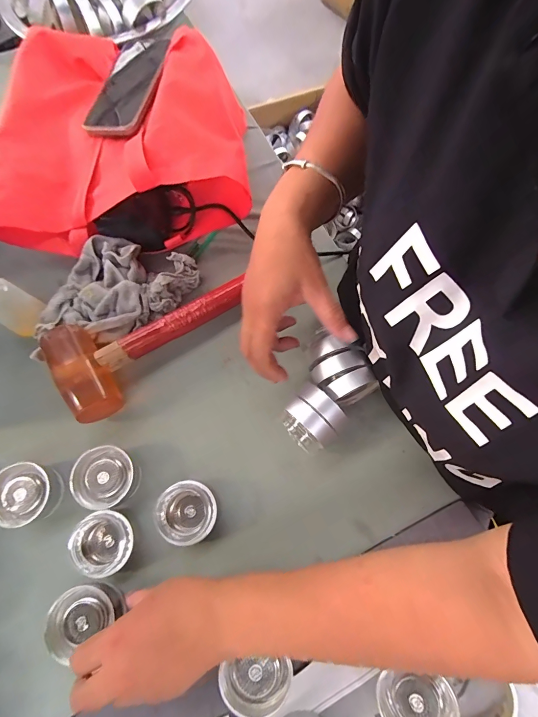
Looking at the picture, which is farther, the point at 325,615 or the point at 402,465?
the point at 402,465

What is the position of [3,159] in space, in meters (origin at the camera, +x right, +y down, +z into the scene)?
(-0.328, -0.244, 0.486)

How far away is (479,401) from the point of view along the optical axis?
236 millimetres

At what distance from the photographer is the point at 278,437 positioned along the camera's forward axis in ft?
1.319

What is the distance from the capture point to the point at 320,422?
0.356m

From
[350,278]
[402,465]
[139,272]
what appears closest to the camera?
[402,465]

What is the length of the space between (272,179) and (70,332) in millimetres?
348

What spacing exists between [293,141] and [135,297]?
772 mm

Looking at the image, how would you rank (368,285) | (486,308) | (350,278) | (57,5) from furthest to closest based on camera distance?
(57,5) > (350,278) > (368,285) > (486,308)

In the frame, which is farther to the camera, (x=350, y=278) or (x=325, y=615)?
(x=350, y=278)

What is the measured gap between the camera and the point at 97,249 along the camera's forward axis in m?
0.482

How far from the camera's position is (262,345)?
13.50 inches

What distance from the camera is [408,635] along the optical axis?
0.216 meters

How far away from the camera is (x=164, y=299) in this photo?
45.5cm

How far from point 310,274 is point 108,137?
35.0 centimetres

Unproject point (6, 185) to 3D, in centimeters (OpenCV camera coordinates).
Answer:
(-32.6, -21.2, 48.4)

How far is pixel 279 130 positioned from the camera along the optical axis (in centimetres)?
102.0

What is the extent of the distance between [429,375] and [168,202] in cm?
42.7

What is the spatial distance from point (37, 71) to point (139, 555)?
597mm

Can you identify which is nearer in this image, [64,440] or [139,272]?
[64,440]

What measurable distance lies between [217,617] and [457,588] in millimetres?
179

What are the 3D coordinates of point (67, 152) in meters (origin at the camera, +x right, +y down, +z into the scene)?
(-0.260, -0.265, 0.503)

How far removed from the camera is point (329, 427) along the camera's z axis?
0.355 m
